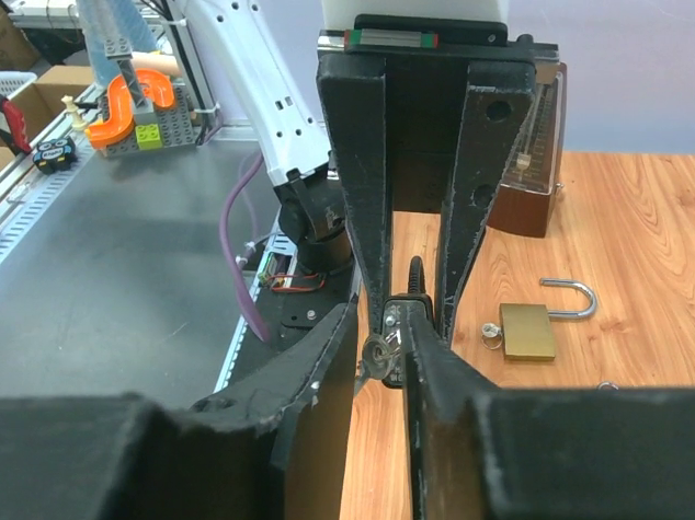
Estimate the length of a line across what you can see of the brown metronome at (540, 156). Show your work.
Real span ~ 18.8 cm
Edges: (515, 233), (565, 82)
Span in pixels = sqrt((565 - 515)**2 + (233 - 82)**2) = 159 px
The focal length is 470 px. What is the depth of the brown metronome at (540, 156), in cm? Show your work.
Depth = focal length * real span / span in pixels = 470 * 18.8 / 159 = 55.6 cm
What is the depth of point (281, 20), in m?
0.667
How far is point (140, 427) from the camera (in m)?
0.034
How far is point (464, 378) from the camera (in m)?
0.087
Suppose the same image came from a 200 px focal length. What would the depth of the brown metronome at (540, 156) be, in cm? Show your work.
Depth = focal length * real span / span in pixels = 200 * 18.8 / 159 = 23.6 cm
